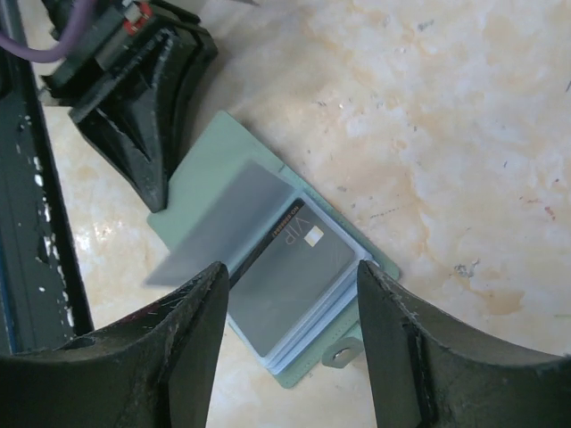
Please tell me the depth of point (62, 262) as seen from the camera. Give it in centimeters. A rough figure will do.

33 cm.

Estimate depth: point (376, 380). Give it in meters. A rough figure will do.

0.11 m.

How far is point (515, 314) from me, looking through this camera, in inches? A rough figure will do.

8 in.

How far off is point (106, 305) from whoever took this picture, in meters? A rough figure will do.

0.30 m.

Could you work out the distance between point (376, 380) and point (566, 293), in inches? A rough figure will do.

6 in.

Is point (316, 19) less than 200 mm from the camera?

No.

